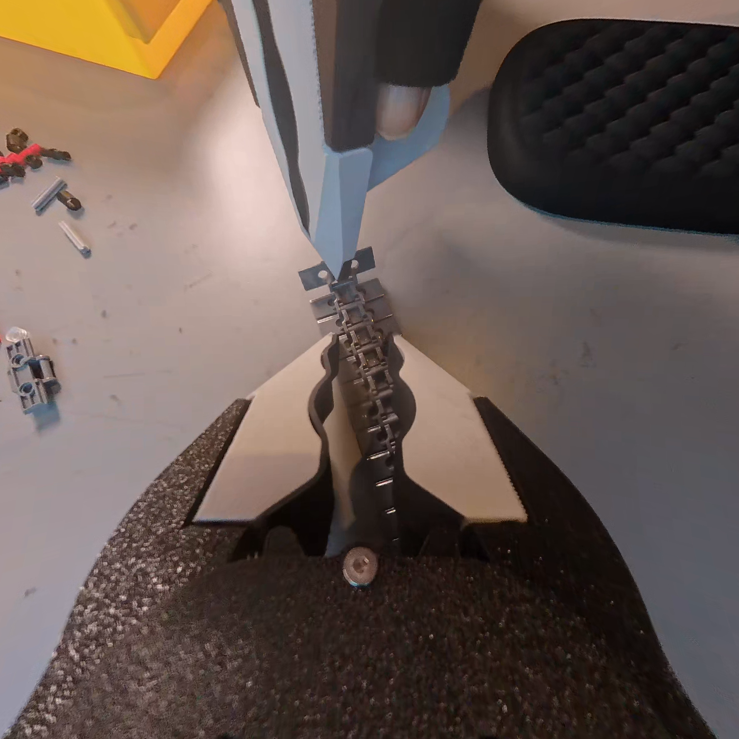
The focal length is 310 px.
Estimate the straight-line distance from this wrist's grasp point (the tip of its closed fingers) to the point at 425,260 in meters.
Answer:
0.056

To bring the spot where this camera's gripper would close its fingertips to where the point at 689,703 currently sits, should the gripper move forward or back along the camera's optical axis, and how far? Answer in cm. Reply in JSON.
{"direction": "back", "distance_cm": 11.1}

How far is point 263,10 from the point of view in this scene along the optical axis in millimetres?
90

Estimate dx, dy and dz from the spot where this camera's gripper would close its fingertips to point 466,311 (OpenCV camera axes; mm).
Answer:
(50, -16, 8)

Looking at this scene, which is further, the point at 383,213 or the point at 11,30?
the point at 11,30

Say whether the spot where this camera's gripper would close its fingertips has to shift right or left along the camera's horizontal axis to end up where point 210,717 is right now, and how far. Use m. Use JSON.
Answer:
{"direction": "left", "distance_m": 0.019}

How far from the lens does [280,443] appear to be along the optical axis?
0.262ft

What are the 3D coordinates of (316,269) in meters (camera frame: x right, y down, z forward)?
(-0.026, -0.049, 0.152)

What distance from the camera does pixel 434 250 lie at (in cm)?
17.0

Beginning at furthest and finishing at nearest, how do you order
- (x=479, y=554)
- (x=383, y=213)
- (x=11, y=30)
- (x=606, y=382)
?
(x=11, y=30), (x=383, y=213), (x=606, y=382), (x=479, y=554)

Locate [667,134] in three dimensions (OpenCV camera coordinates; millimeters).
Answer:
(152, -120, 159)

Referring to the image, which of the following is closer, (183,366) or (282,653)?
(282,653)

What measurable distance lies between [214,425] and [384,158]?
0.353ft

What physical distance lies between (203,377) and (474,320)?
0.141 metres

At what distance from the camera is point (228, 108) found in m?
0.198

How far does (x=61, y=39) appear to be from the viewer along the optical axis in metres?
0.198

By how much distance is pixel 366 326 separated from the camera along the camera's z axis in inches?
6.07

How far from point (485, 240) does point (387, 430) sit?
4.60 inches

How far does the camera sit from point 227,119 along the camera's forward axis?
0.642 ft

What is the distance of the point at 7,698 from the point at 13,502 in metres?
0.075

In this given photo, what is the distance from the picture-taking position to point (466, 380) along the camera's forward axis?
0.499 feet

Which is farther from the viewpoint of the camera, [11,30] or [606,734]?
[11,30]

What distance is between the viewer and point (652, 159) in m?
0.155

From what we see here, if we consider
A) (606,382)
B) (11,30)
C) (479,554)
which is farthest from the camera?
(11,30)

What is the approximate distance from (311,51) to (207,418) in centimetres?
14.2

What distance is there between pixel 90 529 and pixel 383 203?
0.218 metres

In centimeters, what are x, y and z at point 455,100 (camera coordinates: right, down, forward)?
(5.4, -16.9, 19.4)
